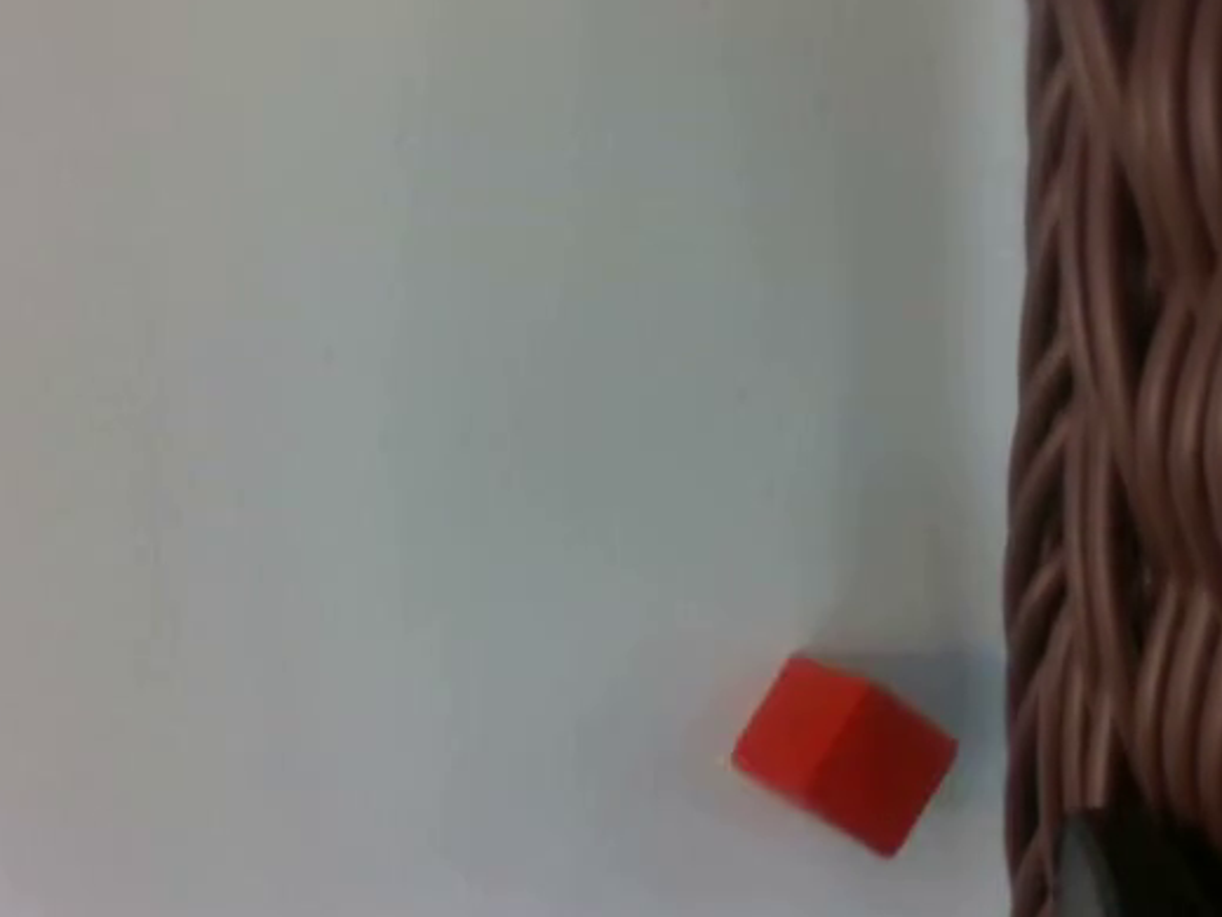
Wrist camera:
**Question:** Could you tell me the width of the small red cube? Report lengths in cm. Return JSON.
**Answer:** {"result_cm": 4.2}

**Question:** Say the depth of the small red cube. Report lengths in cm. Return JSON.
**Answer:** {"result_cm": 30.3}

